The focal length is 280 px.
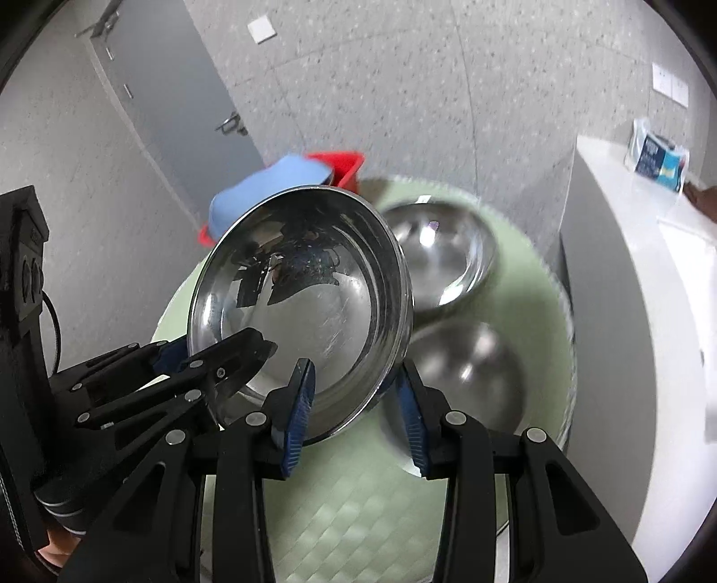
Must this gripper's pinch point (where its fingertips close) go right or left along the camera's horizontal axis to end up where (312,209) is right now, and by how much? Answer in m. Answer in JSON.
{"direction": "left", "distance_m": 0.021}

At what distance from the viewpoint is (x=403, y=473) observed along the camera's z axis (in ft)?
0.563

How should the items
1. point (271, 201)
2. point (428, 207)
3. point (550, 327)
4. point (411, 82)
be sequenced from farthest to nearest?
1. point (411, 82)
2. point (428, 207)
3. point (550, 327)
4. point (271, 201)

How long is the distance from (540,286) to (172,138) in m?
1.706

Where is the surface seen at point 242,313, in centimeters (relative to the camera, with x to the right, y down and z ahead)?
(-6.1, 1.0, 14.4)

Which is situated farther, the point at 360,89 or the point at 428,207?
the point at 360,89

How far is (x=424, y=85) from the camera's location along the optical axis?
589mm

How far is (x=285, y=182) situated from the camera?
0.373 metres

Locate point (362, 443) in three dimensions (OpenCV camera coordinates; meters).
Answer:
(0.008, 0.117, 0.195)

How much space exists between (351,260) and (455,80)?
2.463ft

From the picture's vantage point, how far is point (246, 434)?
0.062m

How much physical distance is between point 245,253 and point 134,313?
5.917 feet

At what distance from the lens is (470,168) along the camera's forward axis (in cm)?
75.3

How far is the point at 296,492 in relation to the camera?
0.584 feet

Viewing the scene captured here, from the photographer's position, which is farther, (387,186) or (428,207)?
(387,186)

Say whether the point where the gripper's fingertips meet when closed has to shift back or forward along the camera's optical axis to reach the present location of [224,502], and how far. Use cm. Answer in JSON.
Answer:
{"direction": "back", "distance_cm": 9.1}

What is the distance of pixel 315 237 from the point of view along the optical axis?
0.463 ft

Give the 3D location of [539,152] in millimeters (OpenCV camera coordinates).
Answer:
(558, -427, 595)

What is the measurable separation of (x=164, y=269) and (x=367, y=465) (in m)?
1.868

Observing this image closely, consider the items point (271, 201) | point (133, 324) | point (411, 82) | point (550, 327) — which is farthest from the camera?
point (133, 324)

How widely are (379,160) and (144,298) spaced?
161.2cm

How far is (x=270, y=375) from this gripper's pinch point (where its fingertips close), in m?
0.047

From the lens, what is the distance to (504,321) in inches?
8.82

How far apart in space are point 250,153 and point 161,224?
2.915ft

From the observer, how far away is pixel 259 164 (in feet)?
3.648

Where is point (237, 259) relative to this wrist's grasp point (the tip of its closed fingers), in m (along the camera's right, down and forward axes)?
(-0.065, -0.056, 0.013)

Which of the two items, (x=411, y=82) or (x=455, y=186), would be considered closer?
(x=411, y=82)
